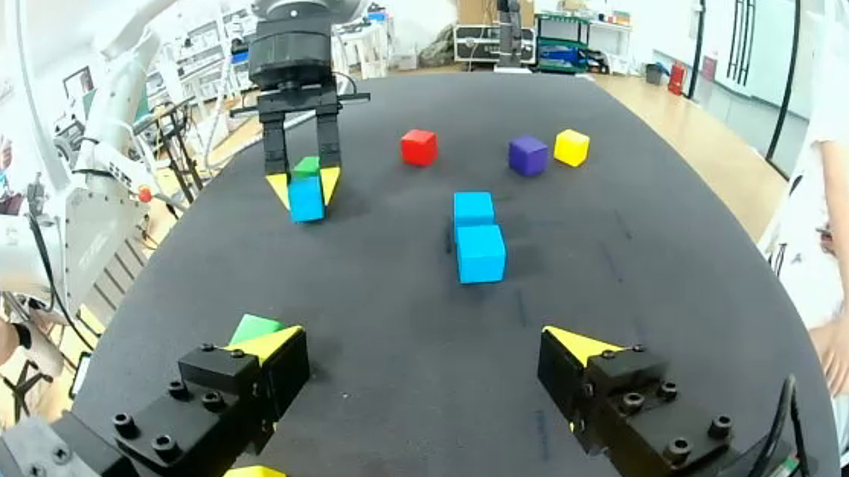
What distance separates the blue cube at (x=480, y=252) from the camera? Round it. 21 centimetres or so.
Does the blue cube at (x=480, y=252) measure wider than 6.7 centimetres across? no
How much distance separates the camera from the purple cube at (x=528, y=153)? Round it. Somewhere near 32 centimetres.
